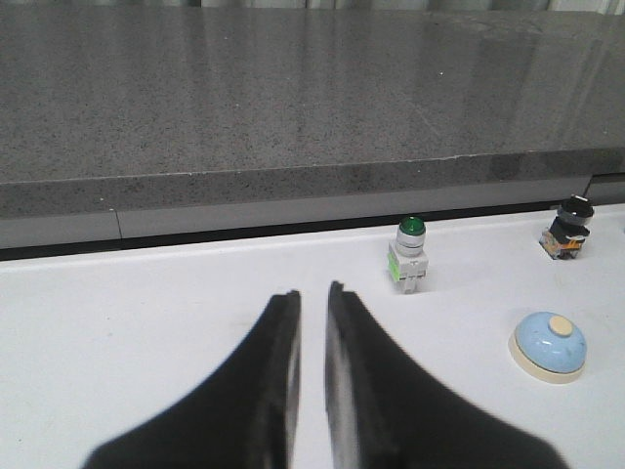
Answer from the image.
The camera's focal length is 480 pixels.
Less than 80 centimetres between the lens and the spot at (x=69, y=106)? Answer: yes
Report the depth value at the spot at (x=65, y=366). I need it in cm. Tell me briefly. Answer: It's 40.8 centimetres away.
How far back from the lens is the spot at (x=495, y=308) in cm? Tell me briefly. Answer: I'd estimate 48.8 centimetres.
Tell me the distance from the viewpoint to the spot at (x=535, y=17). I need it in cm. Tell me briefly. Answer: Roughly 108.8 centimetres from the viewpoint.
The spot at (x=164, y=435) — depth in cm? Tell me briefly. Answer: The depth is 5.9 centimetres.
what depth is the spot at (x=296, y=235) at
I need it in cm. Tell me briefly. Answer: Around 56.4 centimetres.
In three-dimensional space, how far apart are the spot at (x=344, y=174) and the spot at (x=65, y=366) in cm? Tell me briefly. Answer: About 31.8 centimetres.
